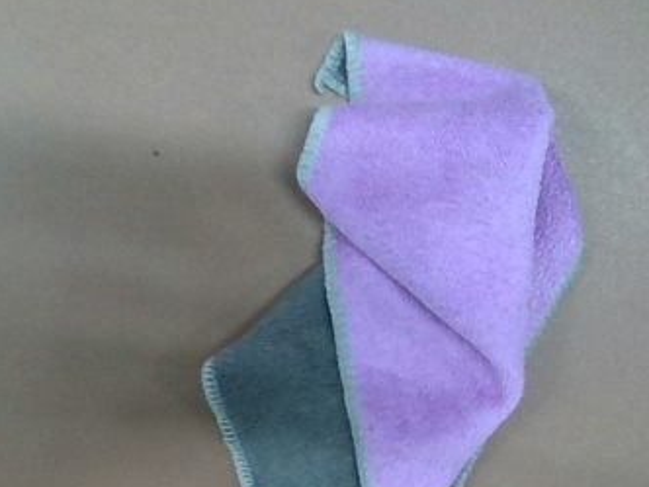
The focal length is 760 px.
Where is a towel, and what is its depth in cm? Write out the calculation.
Location: (360, 401)
Edges: (288, 291), (523, 383)
Span in pixels = sqrt((523 - 288)**2 + (383 - 291)**2) = 252 px
Actual span ~ 9.8 cm
Depth = focal length * actual span / span in pixels = 760 * 9.8 / 252 = 29.6 cm
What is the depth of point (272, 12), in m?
0.29
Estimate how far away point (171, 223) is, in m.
0.30
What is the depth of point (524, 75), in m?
0.28
